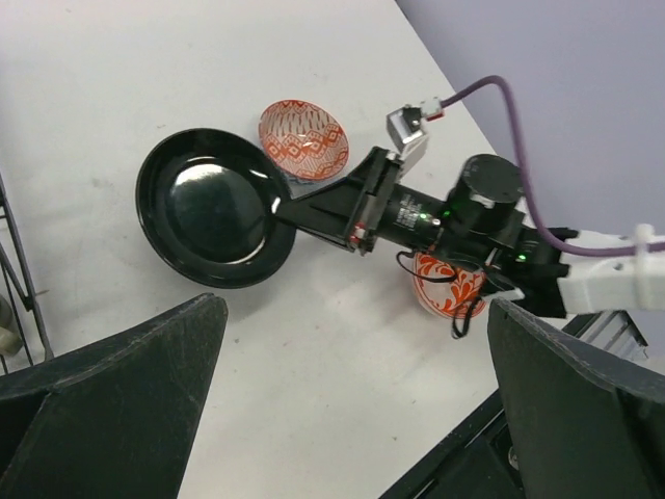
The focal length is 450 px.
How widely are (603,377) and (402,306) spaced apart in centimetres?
51.8

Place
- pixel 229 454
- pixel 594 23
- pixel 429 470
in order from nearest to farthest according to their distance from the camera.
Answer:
1. pixel 229 454
2. pixel 429 470
3. pixel 594 23

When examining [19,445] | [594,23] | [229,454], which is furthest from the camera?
[594,23]

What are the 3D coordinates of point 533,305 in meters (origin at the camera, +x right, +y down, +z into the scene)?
(0.187, 0.052, 0.402)

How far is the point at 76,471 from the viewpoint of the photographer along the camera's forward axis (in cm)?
8.0

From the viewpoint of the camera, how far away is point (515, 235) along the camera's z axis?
0.386 metres

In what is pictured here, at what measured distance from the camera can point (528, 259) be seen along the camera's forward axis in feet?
1.268

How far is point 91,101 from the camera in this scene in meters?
0.535

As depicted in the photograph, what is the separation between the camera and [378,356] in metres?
0.545

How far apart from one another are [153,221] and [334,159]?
0.278 meters

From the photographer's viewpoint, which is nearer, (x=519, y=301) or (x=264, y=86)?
(x=519, y=301)

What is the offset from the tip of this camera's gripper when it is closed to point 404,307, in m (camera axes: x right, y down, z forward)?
(0.089, 0.057, 0.439)

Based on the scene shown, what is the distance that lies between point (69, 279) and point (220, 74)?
0.332 meters

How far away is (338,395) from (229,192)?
25.2cm

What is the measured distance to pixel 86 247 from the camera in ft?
1.539

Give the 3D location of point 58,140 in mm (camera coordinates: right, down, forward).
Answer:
(-290, -116, 502)

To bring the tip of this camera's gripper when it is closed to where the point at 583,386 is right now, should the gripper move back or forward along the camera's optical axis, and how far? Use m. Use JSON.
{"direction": "back", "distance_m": 0.072}

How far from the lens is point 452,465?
526 millimetres

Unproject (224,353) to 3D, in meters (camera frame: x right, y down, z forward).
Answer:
(-0.111, 0.109, 0.479)

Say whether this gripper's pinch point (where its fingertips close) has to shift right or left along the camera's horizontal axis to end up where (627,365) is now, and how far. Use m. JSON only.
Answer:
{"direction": "right", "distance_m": 0.051}

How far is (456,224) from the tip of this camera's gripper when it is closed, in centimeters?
26.9

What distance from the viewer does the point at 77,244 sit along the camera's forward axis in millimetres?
467

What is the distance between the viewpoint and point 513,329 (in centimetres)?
11.6

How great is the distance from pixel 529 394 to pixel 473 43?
84.5cm

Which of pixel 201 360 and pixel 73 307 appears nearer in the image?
pixel 201 360
